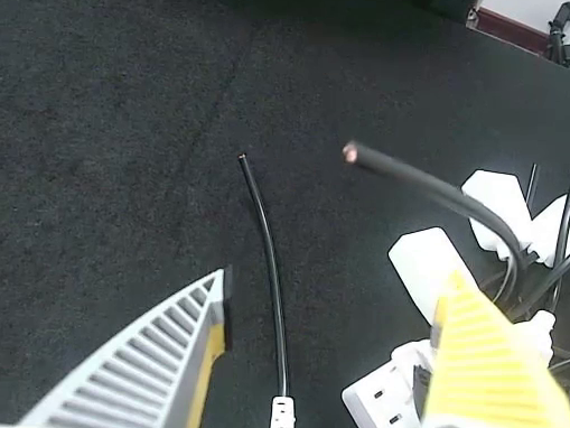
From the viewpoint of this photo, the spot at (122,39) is 31 centimetres away.
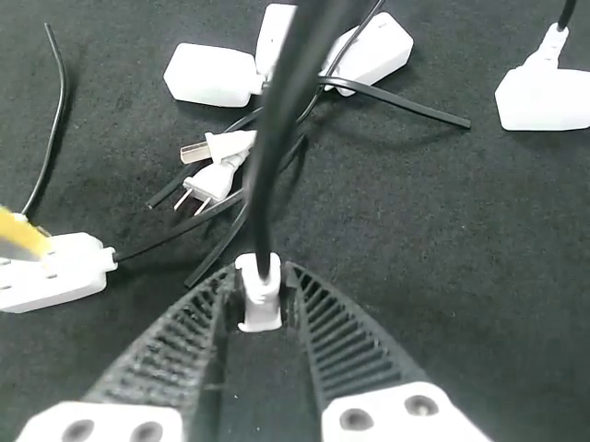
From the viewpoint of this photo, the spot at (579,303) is 19 centimetres away.
